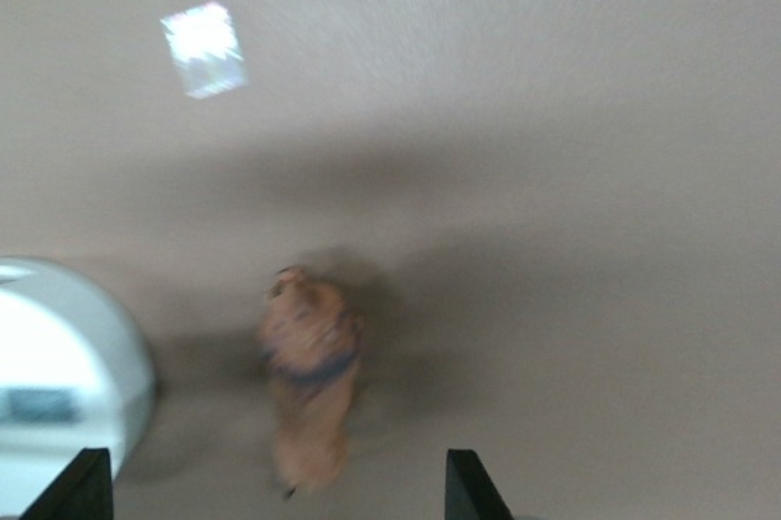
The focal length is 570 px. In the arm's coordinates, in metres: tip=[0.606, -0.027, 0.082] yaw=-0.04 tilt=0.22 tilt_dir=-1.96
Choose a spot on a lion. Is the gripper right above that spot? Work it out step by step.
Lion: pixel (309, 381)
Going straight down, the gripper lands at: (292, 407)
Gap right in the picture ≈ 0.006 m
Gap up in the picture ≈ 0.016 m
Picture right, in the arm's axes = (cos(yaw), sin(yaw)) = (cos(-0.04), sin(-0.04)) = (0.999, -0.040)
Picture up, in the arm's axes = (-sin(yaw), cos(yaw)) = (0.040, 0.999)
Move = gap right × picture right + gap up × picture up = 0.006 × (0.999, -0.040) + 0.016 × (0.040, 0.999) = (0.007, 0.016) m
Goal = tip + move = (0.606, -0.027) + (0.007, 0.016) = (0.613, -0.011) m
Length of the move = √(0.007² + 0.016²) = 0.017 m
Lined up (within 0.02 m)? 0.017 < 0.02, so yes
